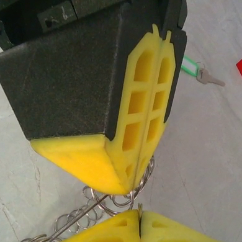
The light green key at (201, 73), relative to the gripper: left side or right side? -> Confirmed: right.
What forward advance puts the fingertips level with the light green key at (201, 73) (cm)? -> Something like 31.4 centimeters.
